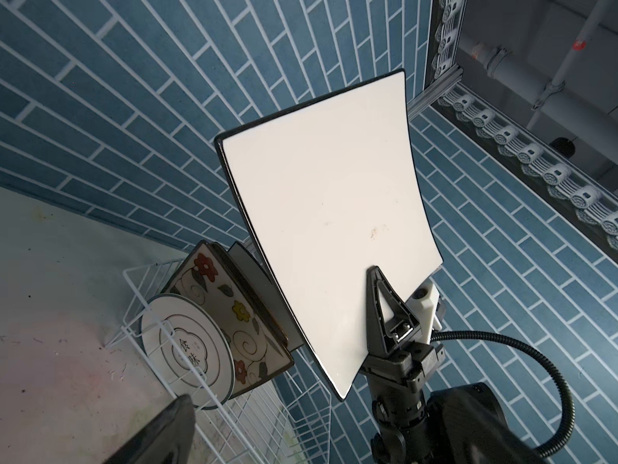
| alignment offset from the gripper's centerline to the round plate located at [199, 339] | 6.8in left, 7.4in down |
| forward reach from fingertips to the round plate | 9.0in |
